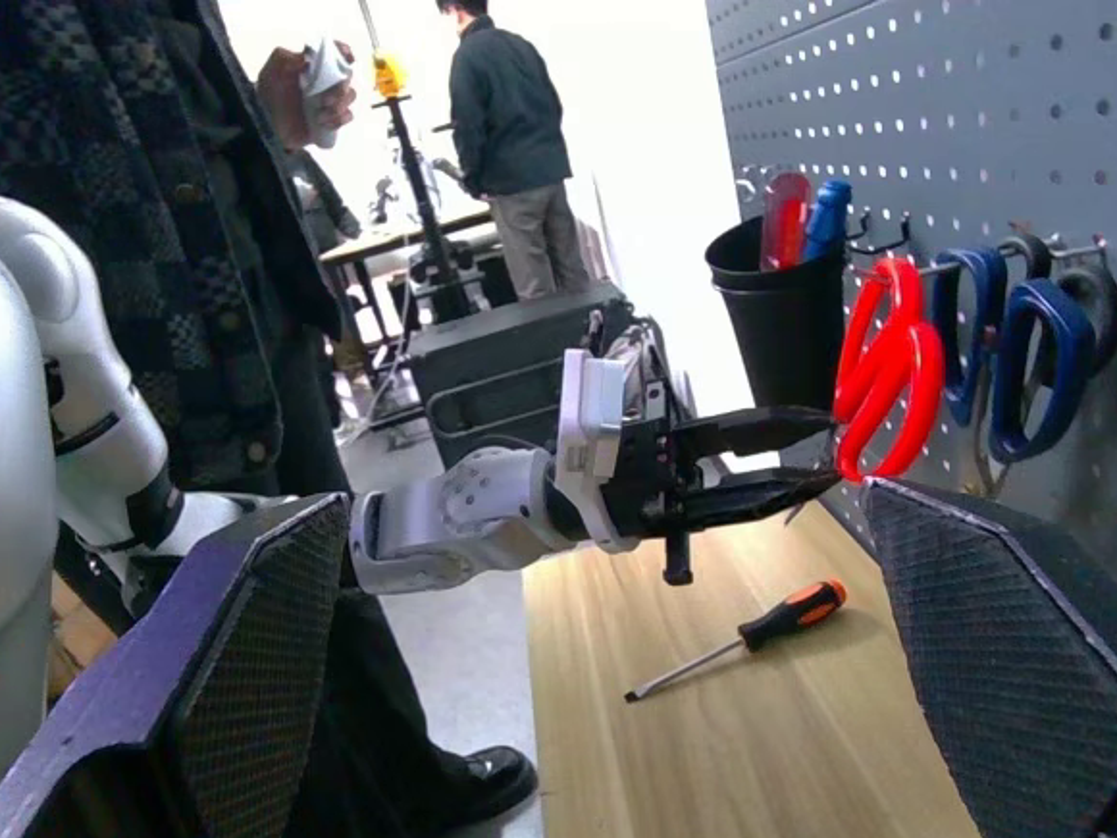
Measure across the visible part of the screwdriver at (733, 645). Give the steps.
Physical size ~ 17.9 cm
Opposite edges: (627, 698), (844, 590)
Apparent size = sqrt((844 - 627)**2 + (698 - 590)**2) = 242 px
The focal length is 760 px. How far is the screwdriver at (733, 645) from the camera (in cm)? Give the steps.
Depth = focal length * physical size / apparent size = 760 * 17.9 / 242 = 56.2 cm
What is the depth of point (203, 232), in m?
0.687
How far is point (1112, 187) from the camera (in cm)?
28.4
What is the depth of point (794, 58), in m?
0.507
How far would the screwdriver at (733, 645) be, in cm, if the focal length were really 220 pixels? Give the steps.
Depth = focal length * physical size / apparent size = 220 * 17.9 / 242 = 16.3 cm
